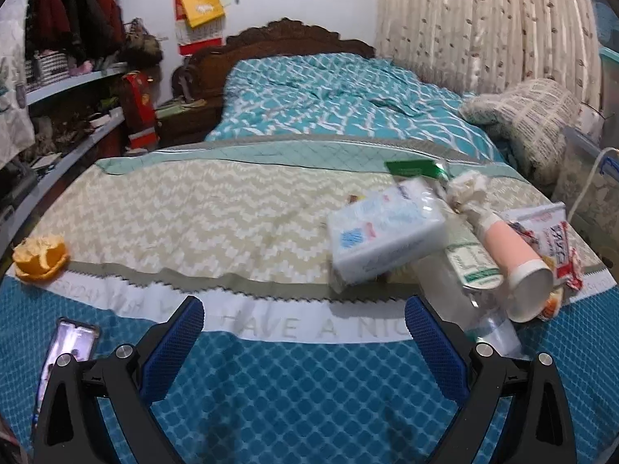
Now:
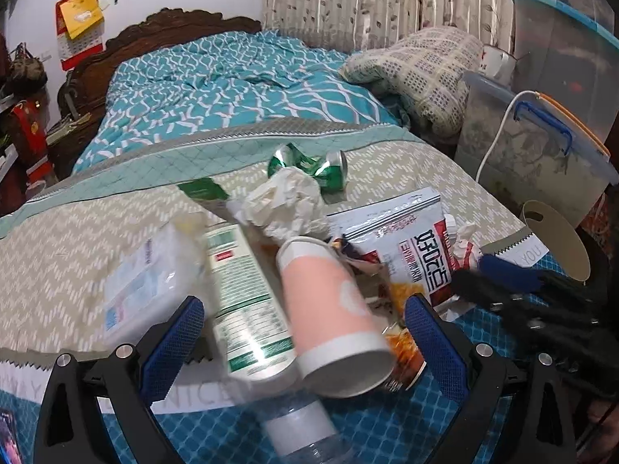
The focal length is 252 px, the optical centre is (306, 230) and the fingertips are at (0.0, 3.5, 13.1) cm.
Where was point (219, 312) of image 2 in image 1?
[451, 246]
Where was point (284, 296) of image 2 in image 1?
[487, 245]
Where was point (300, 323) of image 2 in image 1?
[506, 256]
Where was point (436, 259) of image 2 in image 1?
[562, 244]
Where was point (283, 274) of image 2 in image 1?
[486, 232]
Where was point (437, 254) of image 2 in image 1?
[562, 241]
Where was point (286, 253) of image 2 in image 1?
[488, 219]
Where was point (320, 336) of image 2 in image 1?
[522, 259]
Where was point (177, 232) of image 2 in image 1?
[424, 186]
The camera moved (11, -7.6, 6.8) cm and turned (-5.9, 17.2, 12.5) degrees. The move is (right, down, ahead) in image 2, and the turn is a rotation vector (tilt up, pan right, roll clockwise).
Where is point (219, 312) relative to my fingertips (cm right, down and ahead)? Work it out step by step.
In image 1: (451, 246)
Lens distortion: too large to triangulate
Depth ≈ 13.9 cm
Right of the camera ≈ -5.2 cm
Down from the camera ≈ 4.9 cm
Offset = (right, down, depth) - fingertips = (-5.2, 4.9, 13.9) - (0.0, 3.5, 13.1) = (-5.2, 1.4, 0.8) cm
If I closed now, would that point be between the fingertips? no
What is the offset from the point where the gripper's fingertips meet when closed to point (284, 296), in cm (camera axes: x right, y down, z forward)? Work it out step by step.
In image 1: (487, 245)
Lens distortion: too large to triangulate
Depth ≈ 15.3 cm
Right of the camera = (x - centre x) × depth / focal length = (284 - 306) × 15.3 / 252 = -1.3 cm
Down from the camera = (y - centre y) × depth / focal length = (296 - 230) × 15.3 / 252 = 4.0 cm
Offset = (right, down, depth) - fingertips = (-1.3, 4.0, 15.3) - (0.0, 3.5, 13.1) = (-1.3, 0.5, 2.2) cm
If I closed now, would that point be between the fingertips? no
